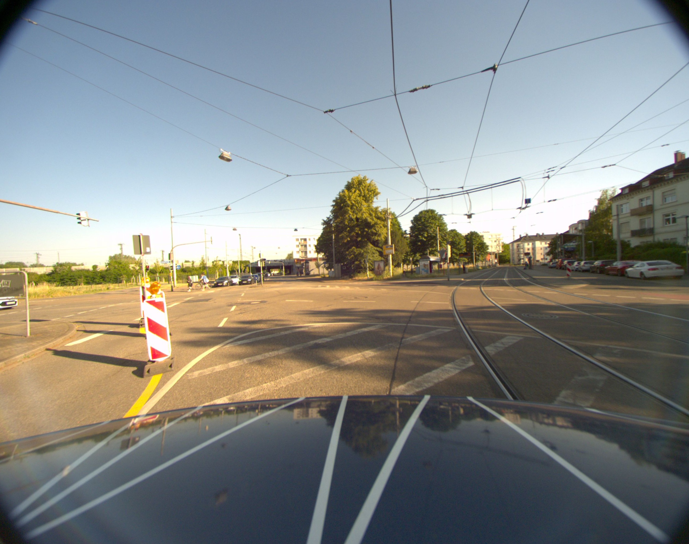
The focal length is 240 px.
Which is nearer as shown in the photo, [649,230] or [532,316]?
[532,316]

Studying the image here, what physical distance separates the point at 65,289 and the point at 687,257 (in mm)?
60554

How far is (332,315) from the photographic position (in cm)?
862

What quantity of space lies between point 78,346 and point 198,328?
2.66 metres

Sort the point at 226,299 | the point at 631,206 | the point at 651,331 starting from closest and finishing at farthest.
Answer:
1. the point at 651,331
2. the point at 226,299
3. the point at 631,206

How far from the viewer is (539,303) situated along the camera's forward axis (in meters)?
9.35

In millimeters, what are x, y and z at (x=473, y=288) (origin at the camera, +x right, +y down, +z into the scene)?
(8509, 923, 16114)

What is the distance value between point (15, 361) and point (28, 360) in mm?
166

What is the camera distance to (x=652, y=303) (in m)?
8.59

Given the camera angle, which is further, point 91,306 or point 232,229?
point 232,229

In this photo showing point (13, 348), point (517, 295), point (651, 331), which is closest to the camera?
point (651, 331)

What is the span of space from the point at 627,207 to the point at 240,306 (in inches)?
2602

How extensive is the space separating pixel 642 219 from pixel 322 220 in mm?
54607

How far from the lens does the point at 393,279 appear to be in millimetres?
30606

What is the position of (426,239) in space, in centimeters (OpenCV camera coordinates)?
(1711, -740, 5133)

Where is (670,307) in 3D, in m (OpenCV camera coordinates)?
(10.33, 1.05, 7.71)

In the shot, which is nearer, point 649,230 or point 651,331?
point 651,331

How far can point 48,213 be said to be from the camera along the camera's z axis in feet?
41.8

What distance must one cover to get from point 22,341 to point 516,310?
14889mm

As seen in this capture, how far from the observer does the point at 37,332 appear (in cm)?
781

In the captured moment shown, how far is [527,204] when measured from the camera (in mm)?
14810

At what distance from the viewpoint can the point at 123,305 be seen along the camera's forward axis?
591 inches

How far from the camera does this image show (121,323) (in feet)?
31.0
